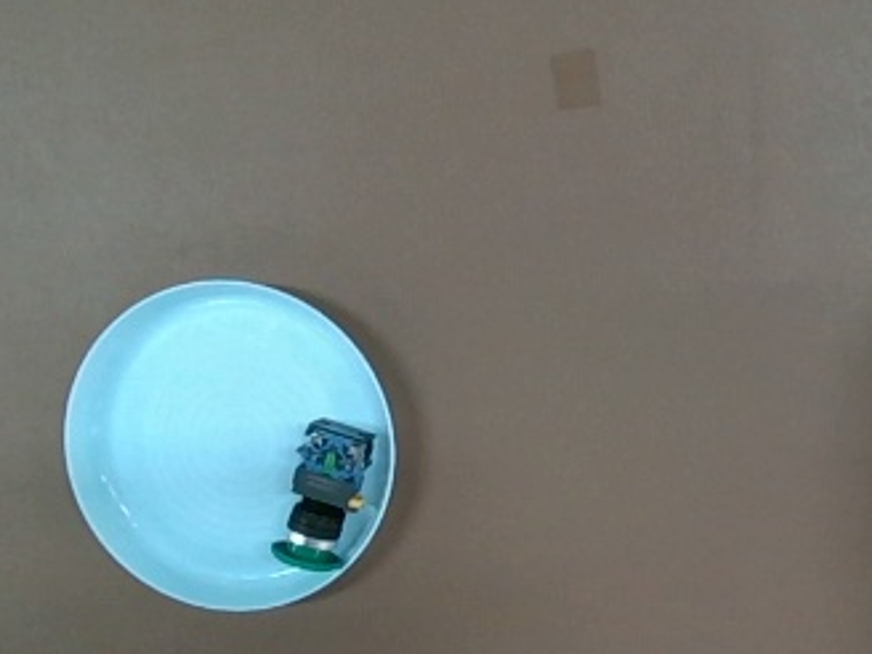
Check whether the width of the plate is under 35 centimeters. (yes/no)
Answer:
Yes.
